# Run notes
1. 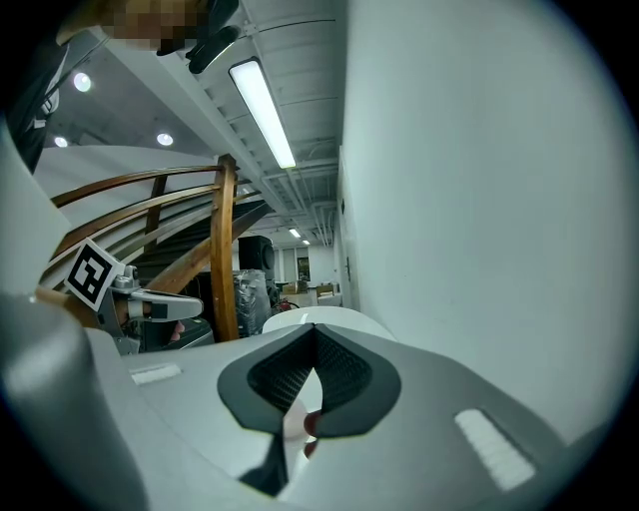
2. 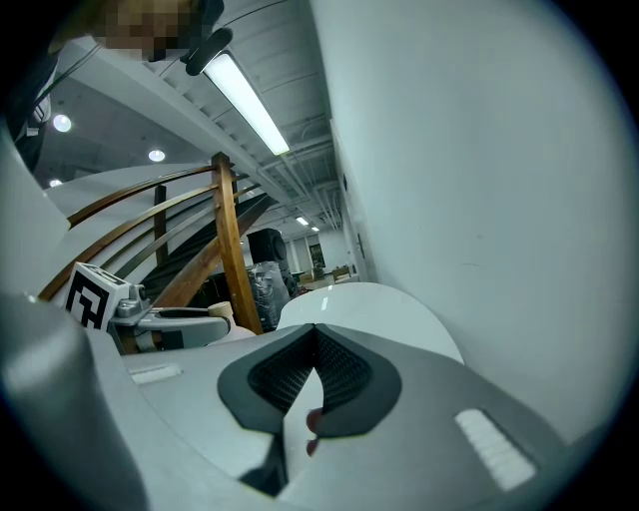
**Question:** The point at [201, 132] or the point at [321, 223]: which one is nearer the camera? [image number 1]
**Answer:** the point at [201, 132]

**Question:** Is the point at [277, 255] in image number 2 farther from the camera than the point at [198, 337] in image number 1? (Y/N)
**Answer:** Y

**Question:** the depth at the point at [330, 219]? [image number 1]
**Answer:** 3.444 m

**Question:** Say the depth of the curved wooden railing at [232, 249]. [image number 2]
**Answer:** 1.266 m

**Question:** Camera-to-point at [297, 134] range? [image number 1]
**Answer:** 1.447 m

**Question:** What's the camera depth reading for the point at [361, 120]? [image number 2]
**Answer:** 0.509 m

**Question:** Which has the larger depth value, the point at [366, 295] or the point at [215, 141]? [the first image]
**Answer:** the point at [215, 141]

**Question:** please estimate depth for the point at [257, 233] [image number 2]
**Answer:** 2.615 m

